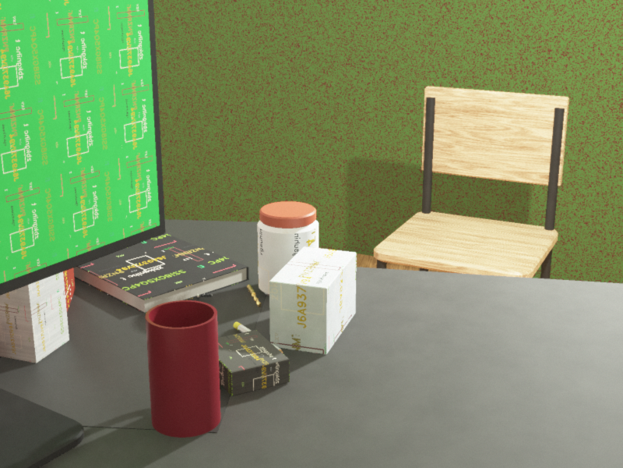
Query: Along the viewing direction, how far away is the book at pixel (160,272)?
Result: about 124.5 centimetres
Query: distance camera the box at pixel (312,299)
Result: about 104.1 centimetres
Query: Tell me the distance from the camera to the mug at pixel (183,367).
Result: about 86.4 centimetres
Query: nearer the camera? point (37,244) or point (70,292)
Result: point (37,244)
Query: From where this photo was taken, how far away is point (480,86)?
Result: about 347.1 centimetres
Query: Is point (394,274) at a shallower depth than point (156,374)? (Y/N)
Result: N
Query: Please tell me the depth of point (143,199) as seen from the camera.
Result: about 99.8 centimetres
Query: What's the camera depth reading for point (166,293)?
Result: about 118.2 centimetres
